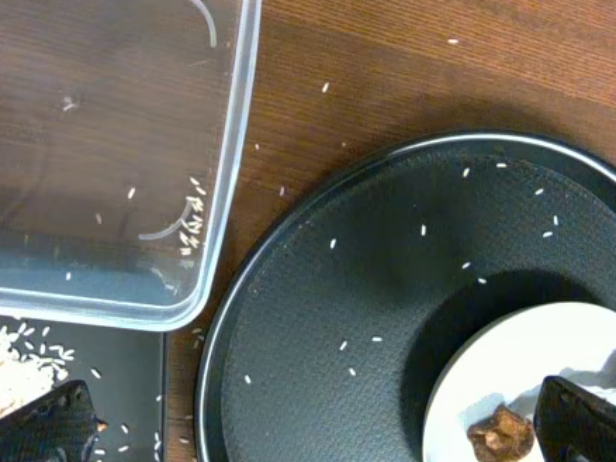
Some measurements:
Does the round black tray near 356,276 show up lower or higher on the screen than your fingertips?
In the photo, the round black tray near 356,276 appears higher than the fingertips.

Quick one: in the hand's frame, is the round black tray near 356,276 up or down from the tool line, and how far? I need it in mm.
The TCP, moving up or down in gripper coordinates to center on the round black tray near 356,276, needs to go 79 mm down.

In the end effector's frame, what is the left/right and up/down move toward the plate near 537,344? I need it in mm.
Aligning the claw with the plate near 537,344 in the gripper's own frame takes 156 mm right and 135 mm down.

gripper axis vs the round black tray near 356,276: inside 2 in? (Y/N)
N

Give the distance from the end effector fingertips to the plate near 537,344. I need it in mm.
The fingertips are 279 mm from the plate near 537,344.

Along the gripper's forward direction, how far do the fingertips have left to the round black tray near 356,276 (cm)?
About 19 cm, forward only.

